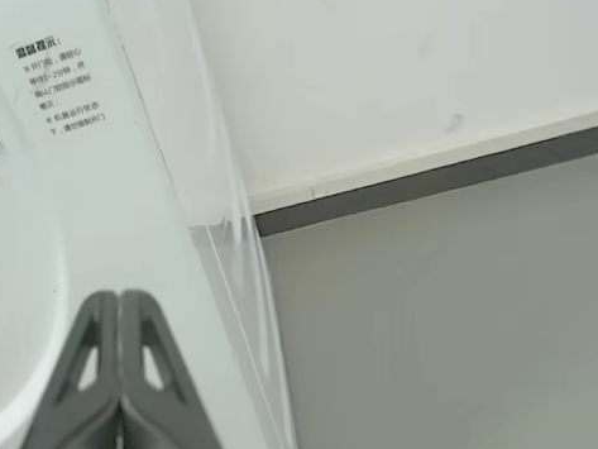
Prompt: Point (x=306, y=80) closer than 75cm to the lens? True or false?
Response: false

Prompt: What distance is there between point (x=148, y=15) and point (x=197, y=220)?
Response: roughly 13.3cm

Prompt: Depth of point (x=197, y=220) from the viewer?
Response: roughly 37.5cm

